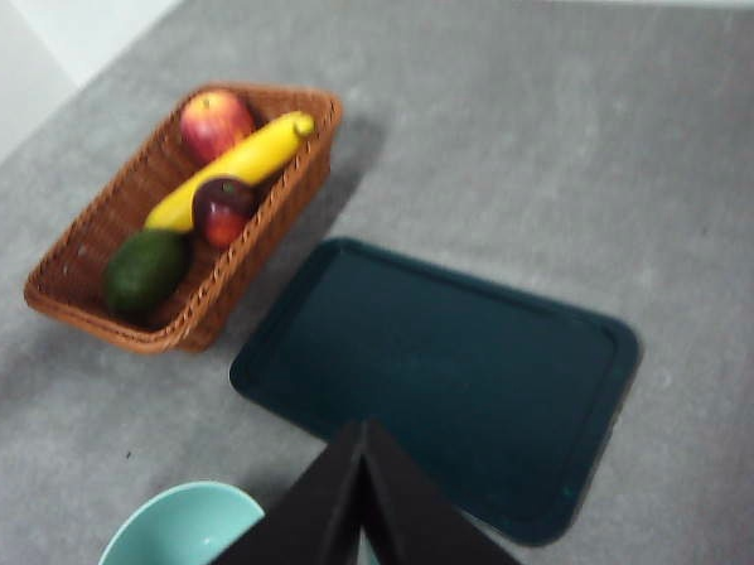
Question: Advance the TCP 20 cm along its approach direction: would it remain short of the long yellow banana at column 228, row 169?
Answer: yes

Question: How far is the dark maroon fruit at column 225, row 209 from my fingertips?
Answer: 38.4 cm

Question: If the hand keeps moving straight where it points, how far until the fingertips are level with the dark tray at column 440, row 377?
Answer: 25.0 cm

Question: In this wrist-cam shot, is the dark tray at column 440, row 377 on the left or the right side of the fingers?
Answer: right

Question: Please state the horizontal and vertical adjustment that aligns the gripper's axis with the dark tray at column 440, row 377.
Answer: right by 5.6 cm; down by 12.4 cm

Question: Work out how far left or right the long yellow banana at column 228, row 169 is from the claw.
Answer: left by 11.8 cm

